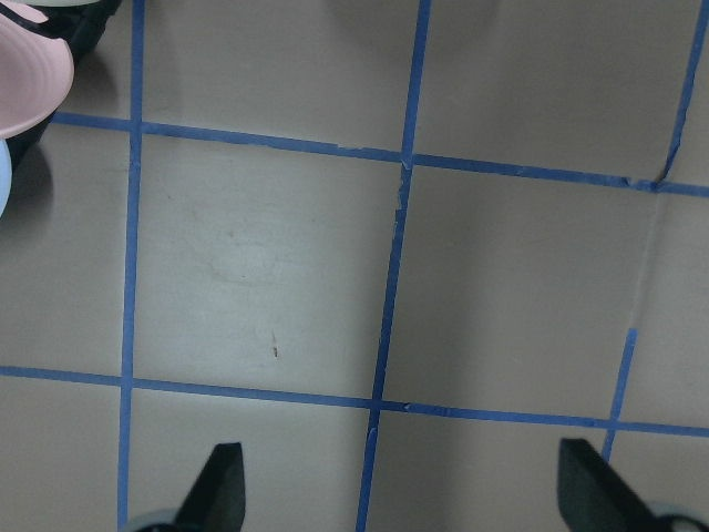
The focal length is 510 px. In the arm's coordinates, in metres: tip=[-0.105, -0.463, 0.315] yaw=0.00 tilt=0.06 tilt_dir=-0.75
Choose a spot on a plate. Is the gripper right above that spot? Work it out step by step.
Plate: pixel (36, 63)
Where the gripper would land: (358, 277)
Error right in the image ≈ -0.250 m
Error up in the image ≈ 0.185 m
Image right, in the arm's axes = (cos(yaw), sin(yaw)) = (cos(0.00), sin(0.00)) = (1.000, 0.000)
Image up, in the arm's axes = (-sin(yaw), cos(yaw)) = (0.000, 1.000)
Move = error right · image right + error up · image up = -0.250 · (1.000, 0.000) + 0.185 · (0.000, 1.000) = (-0.250, 0.185) m
New position = tip + move = (-0.105, -0.463) + (-0.250, 0.185) = (-0.355, -0.278) m
Length of the move = √((-0.250)² + 0.185²) = 0.311 m
Lined up (within 0.02 m)? 0.311 ≥ 0.02, so no
